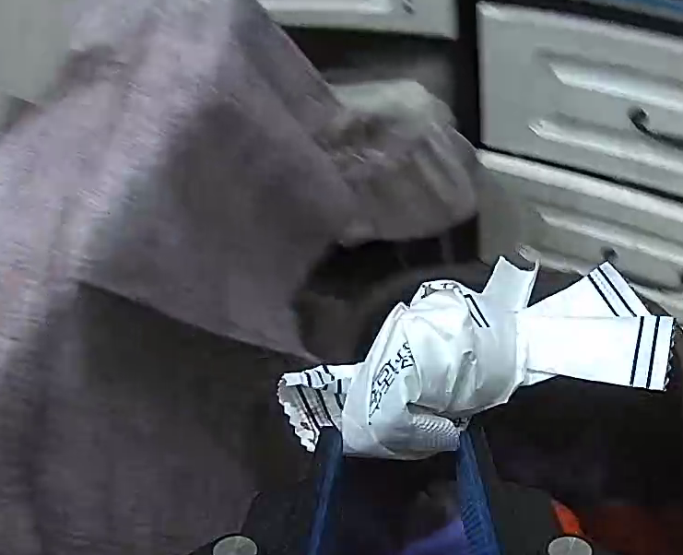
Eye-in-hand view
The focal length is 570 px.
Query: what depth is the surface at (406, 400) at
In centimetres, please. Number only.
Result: 10.6
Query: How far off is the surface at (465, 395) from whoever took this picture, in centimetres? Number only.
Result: 11.0
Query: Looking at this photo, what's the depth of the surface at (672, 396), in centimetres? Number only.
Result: 27.7
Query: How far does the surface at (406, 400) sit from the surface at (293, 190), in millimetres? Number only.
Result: 193
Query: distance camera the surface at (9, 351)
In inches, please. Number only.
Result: 5.7
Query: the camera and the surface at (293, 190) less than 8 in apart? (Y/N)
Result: N
